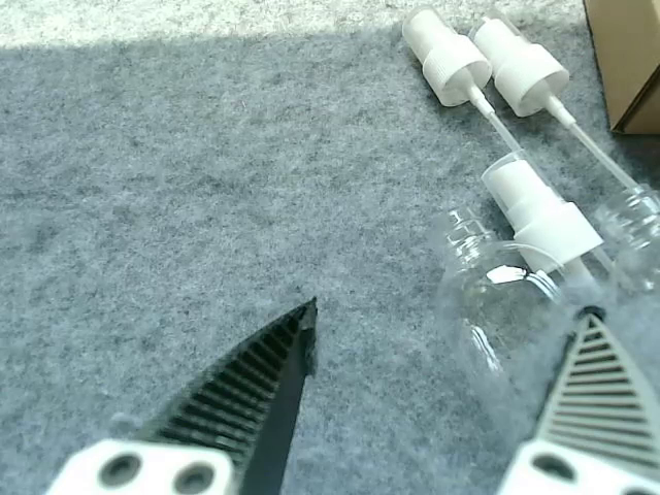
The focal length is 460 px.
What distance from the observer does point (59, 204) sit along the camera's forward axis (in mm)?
225

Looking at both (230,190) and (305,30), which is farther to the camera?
(305,30)

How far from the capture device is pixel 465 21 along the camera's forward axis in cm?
24.4

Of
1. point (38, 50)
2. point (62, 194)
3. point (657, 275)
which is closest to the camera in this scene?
point (657, 275)

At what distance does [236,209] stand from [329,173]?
46 mm

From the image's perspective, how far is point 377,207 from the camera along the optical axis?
0.206m

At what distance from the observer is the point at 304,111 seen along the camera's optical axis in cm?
22.8

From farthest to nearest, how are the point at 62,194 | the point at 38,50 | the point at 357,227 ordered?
the point at 38,50 > the point at 62,194 > the point at 357,227

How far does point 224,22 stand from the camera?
0.251 m

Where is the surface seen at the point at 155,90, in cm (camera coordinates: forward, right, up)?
(24.1, -9.0, 8.0)

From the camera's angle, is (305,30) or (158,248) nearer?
(158,248)

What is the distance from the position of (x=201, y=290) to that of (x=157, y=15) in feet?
0.528

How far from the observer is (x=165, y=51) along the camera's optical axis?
249mm

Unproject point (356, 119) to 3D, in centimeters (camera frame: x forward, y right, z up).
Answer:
(22.4, 1.3, 6.1)

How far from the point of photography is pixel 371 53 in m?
0.237

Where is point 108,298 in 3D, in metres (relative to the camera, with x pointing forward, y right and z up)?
(0.206, -0.097, -0.023)

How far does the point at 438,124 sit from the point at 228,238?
0.365 ft

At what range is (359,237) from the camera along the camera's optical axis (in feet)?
0.664

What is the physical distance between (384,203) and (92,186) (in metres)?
0.141

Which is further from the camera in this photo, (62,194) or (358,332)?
(62,194)

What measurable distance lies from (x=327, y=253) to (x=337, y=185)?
33 millimetres

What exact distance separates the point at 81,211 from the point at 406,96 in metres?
0.165

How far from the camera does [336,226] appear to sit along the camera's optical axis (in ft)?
0.674
